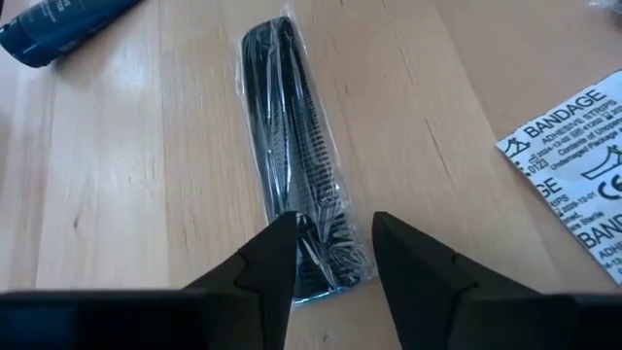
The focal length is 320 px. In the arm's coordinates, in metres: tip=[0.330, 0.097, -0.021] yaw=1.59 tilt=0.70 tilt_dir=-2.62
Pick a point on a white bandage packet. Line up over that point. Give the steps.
White bandage packet: pixel (583, 166)
Where the gripper would land: (341, 226)
Error right in the image ≈ 0.072 m
Error up in the image ≈ 0.016 m
Image right, in the arm's axes = (cos(yaw), sin(yaw)) = (cos(1.59), sin(1.59)) = (-0.019, 1.000)
Image up, in the arm's axes = (-sin(yaw), cos(yaw)) = (-1.000, -0.019)
Move = error right * image right + error up * image up = 0.072 * (-0.019, 1.000) + 0.016 * (-1.000, -0.019) = (-0.017, 0.072) m
Goal = tip + move = (0.330, 0.097) + (-0.017, 0.072) = (0.313, 0.169) m
Distance to move = sqrt((-0.017)^2 + 0.072^2) = 0.074 m
Lined up before the move (within 0.02 m)? 0.074 >= 0.02, so no
